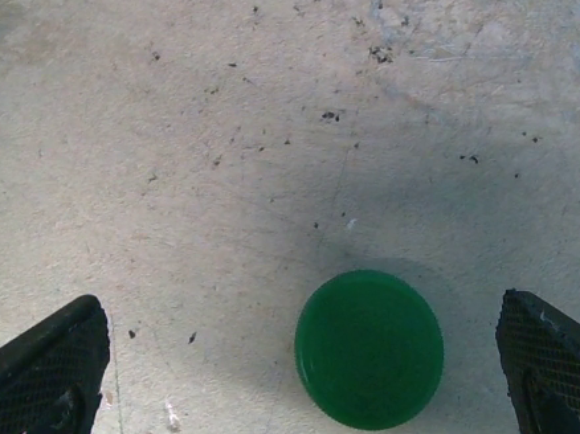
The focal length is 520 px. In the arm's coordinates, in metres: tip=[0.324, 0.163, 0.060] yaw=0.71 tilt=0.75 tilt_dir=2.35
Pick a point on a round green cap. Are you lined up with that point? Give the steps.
Round green cap: at (371, 351)
Spot straight below the gripper: (315, 311)
Gap right in the image ≈ 0.014 m
Gap up in the image ≈ -0.010 m
Image right, in the arm's axes = (cos(yaw), sin(yaw)) = (cos(0.71), sin(0.71)) = (0.758, 0.652)
Image up, in the arm's axes = (-sin(yaw), cos(yaw)) = (-0.652, 0.758)
Move = gap right × image right + gap up × image up = 0.014 × (0.758, 0.652) + (-0.010) × (-0.652, 0.758) = (0.017, 0.002) m
New position = tip + move = (0.324, 0.163) + (0.017, 0.002) = (0.341, 0.165) m
Length of the move = √(0.017² + 0.002²) = 0.017 m
Lined up (within 0.02 m)? 0.017 < 0.02, so yes
